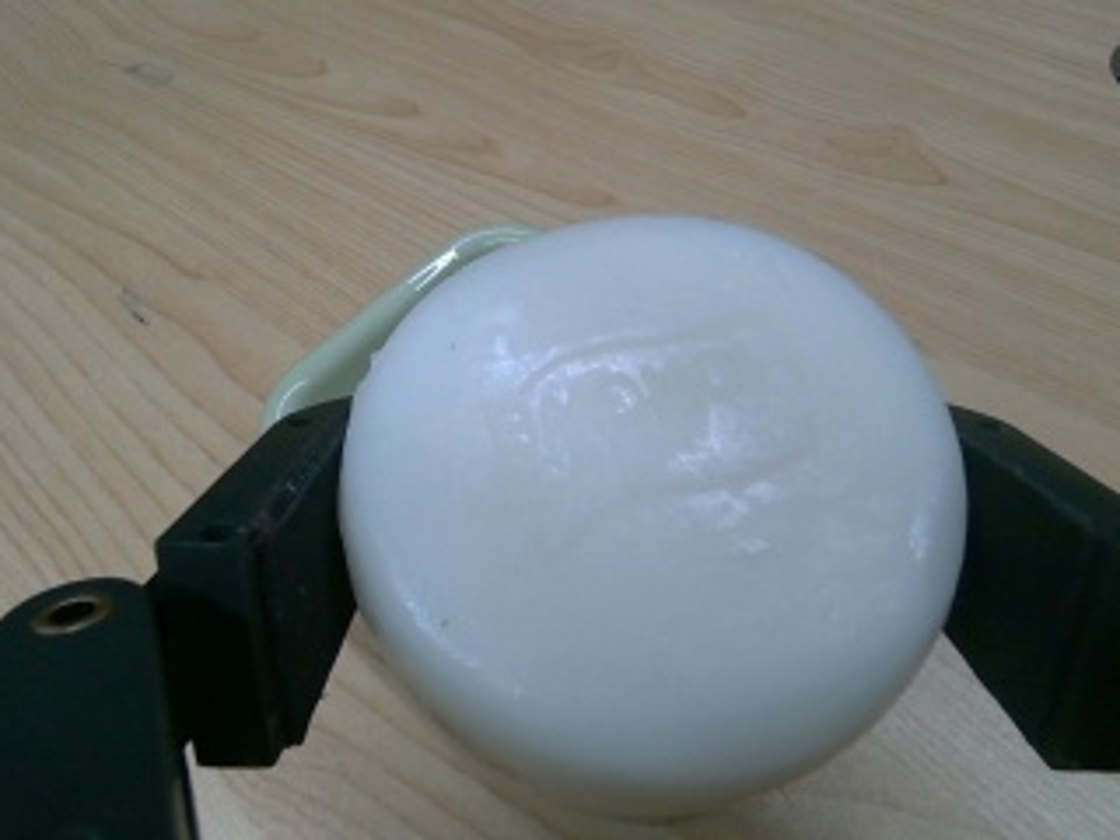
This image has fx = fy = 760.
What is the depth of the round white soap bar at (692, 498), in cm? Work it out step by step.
True size ≈ 6.3 cm
Endpoints: (361, 609), (946, 414)
Apparent size = √((946 − 361)² + (609 − 414)²) = 617 px
Distance = focal length × true size / apparent size = 760 × 6.3 / 617 = 7.8 cm
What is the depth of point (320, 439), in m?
0.09
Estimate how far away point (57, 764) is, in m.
0.05
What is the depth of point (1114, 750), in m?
0.07
